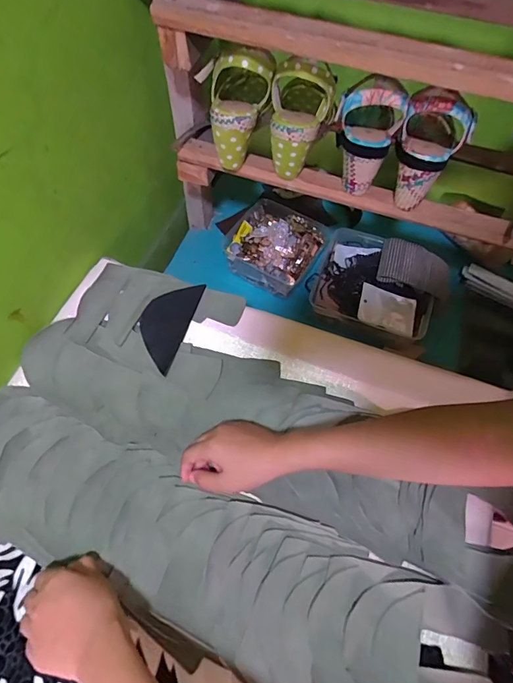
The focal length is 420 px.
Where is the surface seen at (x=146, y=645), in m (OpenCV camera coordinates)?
(-0.105, 0.288, 0.437)

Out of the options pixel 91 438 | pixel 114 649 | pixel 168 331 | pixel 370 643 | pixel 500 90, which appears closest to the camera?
pixel 114 649

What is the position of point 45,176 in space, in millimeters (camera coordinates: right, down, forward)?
(-248, -196, 480)

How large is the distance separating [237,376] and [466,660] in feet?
1.238

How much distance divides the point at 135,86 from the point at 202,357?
40.4 centimetres

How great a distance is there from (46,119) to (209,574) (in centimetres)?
51.8

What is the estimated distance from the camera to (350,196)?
573 millimetres

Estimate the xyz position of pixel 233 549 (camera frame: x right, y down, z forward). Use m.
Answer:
(-0.024, 0.216, 0.470)

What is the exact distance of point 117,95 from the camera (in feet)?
1.813

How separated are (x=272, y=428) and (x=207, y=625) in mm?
205

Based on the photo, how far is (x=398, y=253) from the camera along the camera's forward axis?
75.9cm

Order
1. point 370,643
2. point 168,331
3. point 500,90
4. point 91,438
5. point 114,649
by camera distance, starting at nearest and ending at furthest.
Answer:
point 114,649
point 500,90
point 370,643
point 91,438
point 168,331

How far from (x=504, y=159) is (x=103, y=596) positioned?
2.515ft

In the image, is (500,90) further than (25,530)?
No

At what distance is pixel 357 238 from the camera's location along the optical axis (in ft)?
2.600

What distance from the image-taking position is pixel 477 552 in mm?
492

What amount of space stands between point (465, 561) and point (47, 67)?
70.3 cm

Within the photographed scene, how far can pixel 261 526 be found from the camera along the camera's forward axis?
0.482 meters

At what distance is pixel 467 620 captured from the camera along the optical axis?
0.460 metres

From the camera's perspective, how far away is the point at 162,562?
45.5cm

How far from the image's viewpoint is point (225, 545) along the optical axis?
470 millimetres

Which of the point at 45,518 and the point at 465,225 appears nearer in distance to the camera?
the point at 45,518

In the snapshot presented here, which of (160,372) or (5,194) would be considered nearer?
(5,194)
